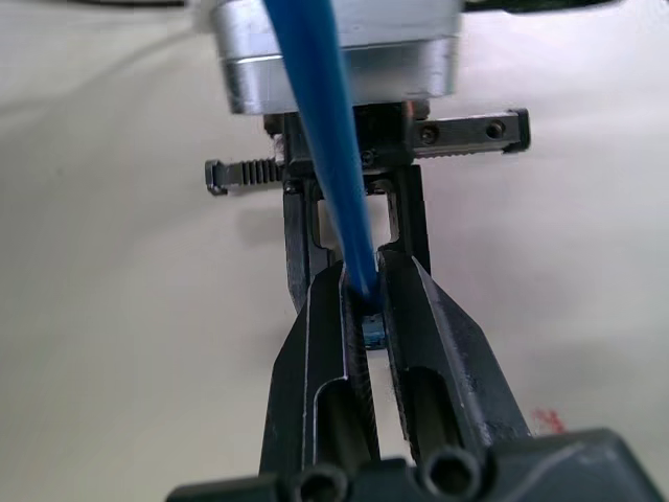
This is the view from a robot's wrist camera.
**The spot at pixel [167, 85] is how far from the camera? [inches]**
The camera sees the spot at pixel [167, 85] at a depth of 7.9 inches.

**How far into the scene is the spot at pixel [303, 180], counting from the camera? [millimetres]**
The spot at pixel [303, 180] sits 126 millimetres from the camera.

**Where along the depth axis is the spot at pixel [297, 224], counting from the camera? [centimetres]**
From the viewpoint of this photo, the spot at pixel [297, 224] is 12.5 centimetres away.

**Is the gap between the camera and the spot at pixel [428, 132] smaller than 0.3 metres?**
Yep

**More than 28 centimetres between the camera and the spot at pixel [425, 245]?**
Nope

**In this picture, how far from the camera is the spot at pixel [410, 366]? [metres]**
In this image, the depth of the spot at pixel [410, 366] is roughly 0.064 metres.

